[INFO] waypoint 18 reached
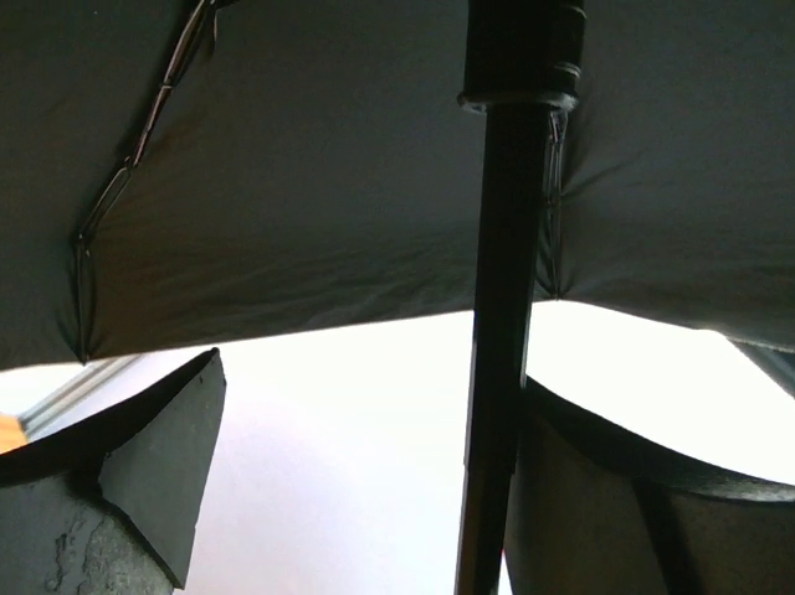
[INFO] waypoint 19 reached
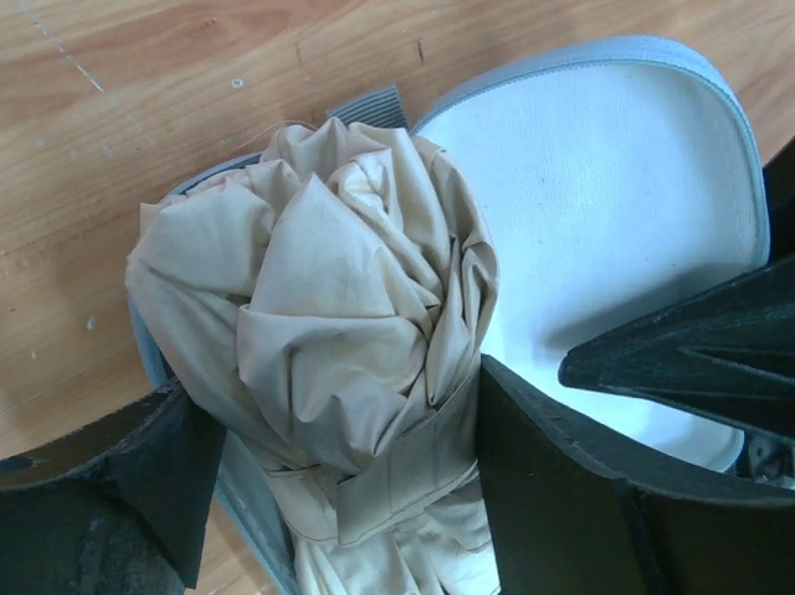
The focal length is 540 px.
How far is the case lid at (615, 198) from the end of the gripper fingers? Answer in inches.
About 3.3 in.
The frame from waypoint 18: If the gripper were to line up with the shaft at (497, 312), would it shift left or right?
Hmm, right.
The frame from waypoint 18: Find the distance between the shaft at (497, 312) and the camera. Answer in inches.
About 4.0 in.
